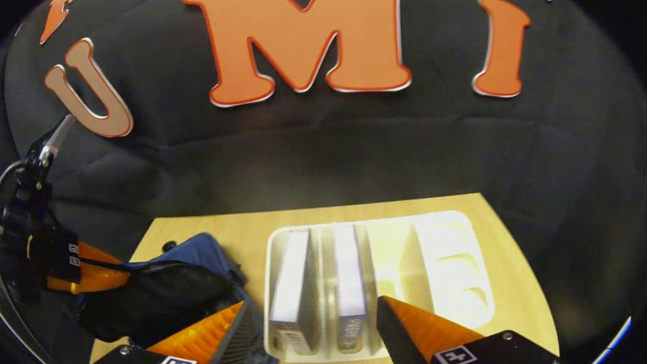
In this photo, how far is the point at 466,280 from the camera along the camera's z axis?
1.047ft

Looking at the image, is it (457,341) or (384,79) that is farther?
(384,79)

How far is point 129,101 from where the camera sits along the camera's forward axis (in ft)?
1.185

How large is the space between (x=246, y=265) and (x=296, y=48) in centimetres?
54.6

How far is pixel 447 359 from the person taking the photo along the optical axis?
0.059 meters

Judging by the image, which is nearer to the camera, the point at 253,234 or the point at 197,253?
the point at 197,253

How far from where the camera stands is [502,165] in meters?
0.624

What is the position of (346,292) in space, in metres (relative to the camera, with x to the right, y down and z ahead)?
(0.029, 0.142, 0.251)

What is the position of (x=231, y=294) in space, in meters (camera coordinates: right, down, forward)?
(-0.171, 0.238, 0.390)

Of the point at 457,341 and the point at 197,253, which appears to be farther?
the point at 197,253

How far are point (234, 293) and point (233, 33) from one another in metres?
0.534

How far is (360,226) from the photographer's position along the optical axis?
1.398 feet

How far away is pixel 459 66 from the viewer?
0.401 m

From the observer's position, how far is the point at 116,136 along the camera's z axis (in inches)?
16.98

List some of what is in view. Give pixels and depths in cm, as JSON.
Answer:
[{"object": "white bookshelf", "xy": [447, 263], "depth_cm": 35.9}]

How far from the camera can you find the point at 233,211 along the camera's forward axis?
0.654m

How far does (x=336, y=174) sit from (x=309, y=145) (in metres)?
0.121

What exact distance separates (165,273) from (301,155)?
0.393 metres
